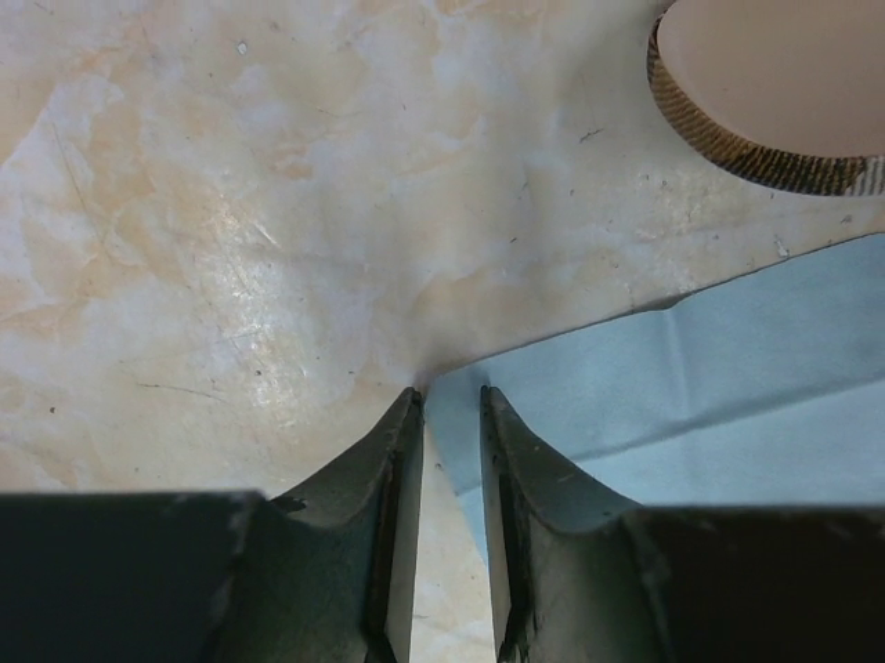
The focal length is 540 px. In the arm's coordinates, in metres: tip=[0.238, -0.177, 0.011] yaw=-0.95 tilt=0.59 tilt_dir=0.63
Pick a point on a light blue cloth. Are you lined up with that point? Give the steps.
Light blue cloth: at (739, 394)
Where the gripper would land: (453, 397)
Error right in the picture ≈ 0.080 m
Error up in the picture ≈ 0.000 m
Picture right, in the arm's axes = (cos(yaw), sin(yaw)) = (cos(-0.95), sin(-0.95)) = (0.582, -0.813)
Picture up, in the arm's axes = (-sin(yaw), cos(yaw)) = (0.813, 0.582)
Move = error right · picture right + error up · picture up = 0.080 · (0.582, -0.813) + 0.000 · (0.813, 0.582) = (0.047, -0.065) m
Goal = tip + move = (0.238, -0.177) + (0.047, -0.065) = (0.285, -0.242) m
Distance to move = √(0.047² + (-0.065)²) = 0.080 m
Lined up (within 0.02 m)? 0.080 ≥ 0.02, so no
